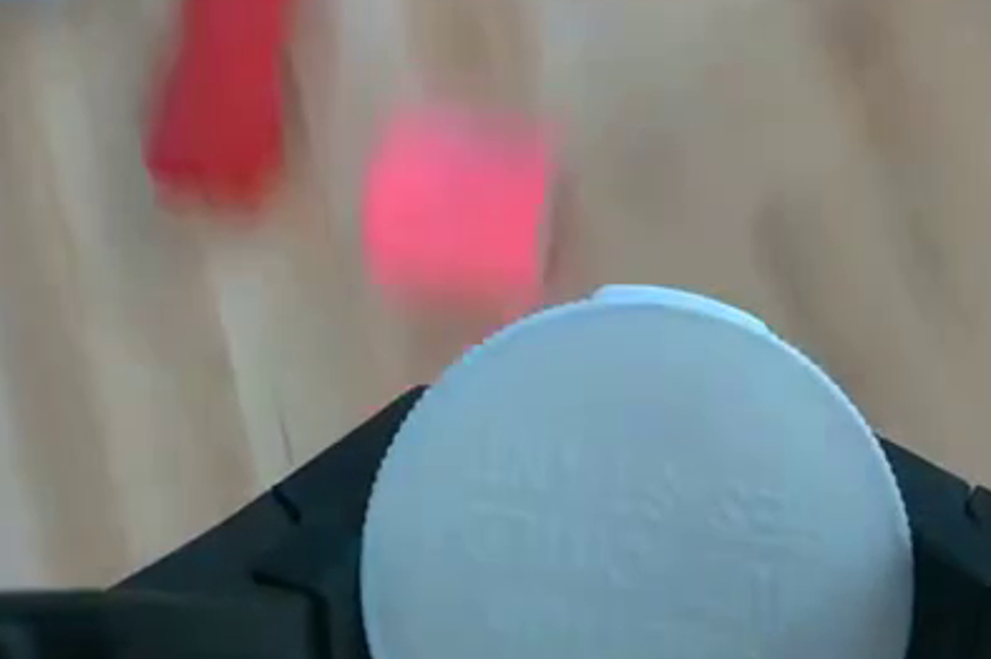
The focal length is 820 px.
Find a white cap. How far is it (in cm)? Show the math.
Location: (635, 569)
Edges: (368, 516), (904, 516)
Apparent span = 904 − 368 = 536 px
True span ≈ 4.4 cm
Distance = focal length × true span ÷ apparent span = 820 × 4.4 ÷ 536 = 6.7 cm
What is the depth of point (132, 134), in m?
0.286
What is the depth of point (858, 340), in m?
0.256
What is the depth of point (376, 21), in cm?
28.9
